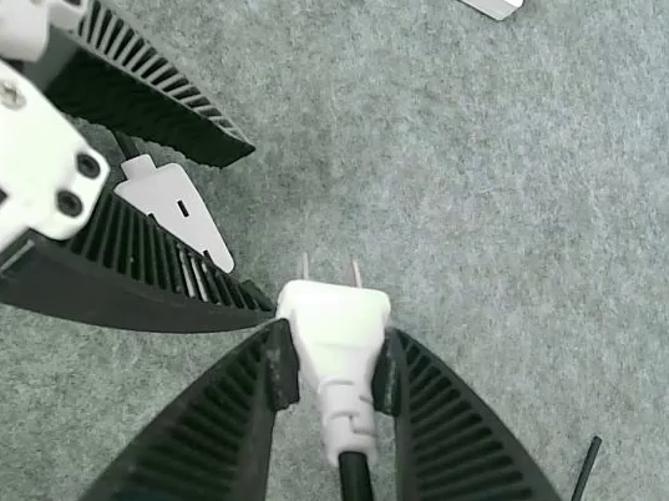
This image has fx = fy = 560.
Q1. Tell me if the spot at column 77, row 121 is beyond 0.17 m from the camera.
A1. Yes

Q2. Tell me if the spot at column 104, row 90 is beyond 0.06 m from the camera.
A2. Yes

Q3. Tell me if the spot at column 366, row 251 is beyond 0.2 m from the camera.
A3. Yes

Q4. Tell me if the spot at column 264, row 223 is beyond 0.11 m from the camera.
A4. Yes

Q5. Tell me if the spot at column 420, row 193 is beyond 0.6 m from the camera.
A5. No

